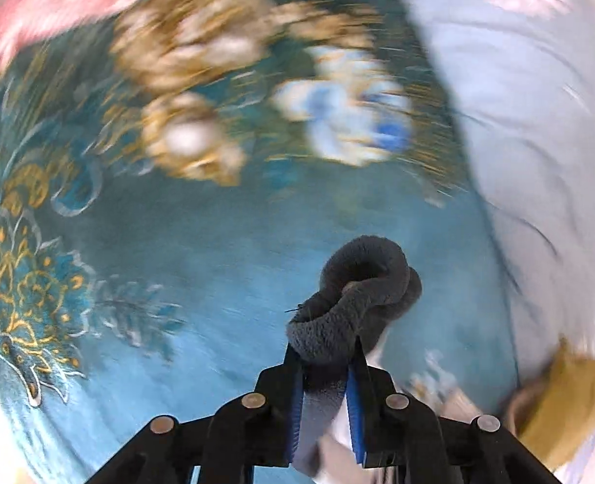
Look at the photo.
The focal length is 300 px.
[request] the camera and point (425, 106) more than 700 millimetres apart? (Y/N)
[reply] N.
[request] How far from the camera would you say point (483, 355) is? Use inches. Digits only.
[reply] 15.2
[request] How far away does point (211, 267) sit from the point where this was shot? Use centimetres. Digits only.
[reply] 27.5
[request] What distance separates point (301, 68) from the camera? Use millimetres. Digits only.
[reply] 340
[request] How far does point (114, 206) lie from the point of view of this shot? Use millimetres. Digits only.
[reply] 246
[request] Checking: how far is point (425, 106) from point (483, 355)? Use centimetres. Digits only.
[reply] 40.9
